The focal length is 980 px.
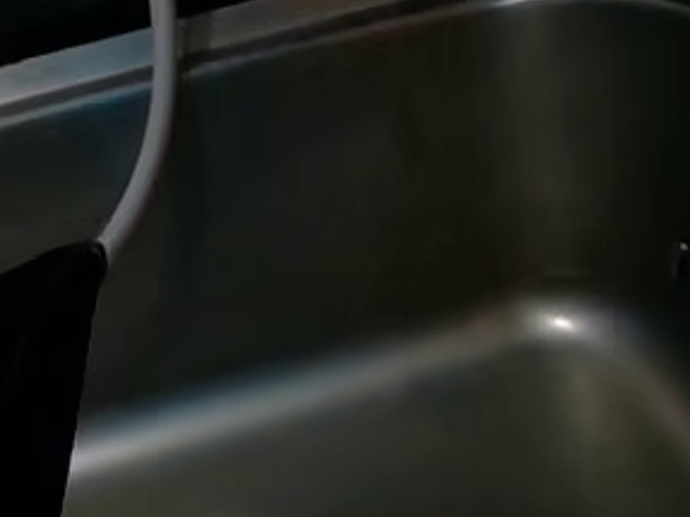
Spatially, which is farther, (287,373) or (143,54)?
(287,373)

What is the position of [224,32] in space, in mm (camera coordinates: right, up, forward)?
(-57, 105, 445)

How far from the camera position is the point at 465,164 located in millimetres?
482

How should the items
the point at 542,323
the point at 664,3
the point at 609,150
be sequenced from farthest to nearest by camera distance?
the point at 542,323 > the point at 609,150 > the point at 664,3

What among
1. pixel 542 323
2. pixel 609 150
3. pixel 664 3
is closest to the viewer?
pixel 664 3

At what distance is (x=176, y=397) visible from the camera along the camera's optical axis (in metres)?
0.53

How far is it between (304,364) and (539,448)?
5.05 inches

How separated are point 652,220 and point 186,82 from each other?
22.2 centimetres

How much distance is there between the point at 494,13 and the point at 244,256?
6.70 inches

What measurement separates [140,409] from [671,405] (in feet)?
0.87

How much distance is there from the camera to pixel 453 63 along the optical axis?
45.5cm

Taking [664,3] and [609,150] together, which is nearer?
[664,3]

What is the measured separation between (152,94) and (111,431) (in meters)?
0.19

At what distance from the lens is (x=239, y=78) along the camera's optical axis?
44.3 centimetres

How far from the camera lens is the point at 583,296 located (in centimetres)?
50.4

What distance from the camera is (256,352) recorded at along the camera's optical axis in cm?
52.4

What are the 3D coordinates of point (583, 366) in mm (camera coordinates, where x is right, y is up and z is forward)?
(118, -53, 503)

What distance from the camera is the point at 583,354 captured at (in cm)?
50.5

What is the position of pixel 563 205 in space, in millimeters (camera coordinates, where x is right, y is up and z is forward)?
(106, 27, 483)

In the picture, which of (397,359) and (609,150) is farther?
(397,359)

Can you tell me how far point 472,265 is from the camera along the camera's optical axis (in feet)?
1.69

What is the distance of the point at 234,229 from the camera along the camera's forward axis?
0.48 meters

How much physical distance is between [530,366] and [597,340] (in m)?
0.04
